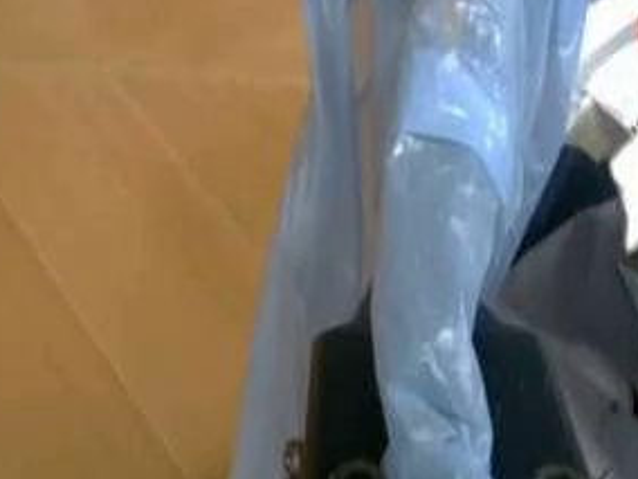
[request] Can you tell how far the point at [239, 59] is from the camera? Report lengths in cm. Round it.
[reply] about 78 centimetres
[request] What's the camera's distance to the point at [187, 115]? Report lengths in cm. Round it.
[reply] about 73 centimetres
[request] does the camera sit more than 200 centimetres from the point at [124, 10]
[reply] no
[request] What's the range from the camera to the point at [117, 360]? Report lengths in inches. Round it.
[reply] about 23 inches
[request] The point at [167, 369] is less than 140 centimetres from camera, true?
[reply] yes
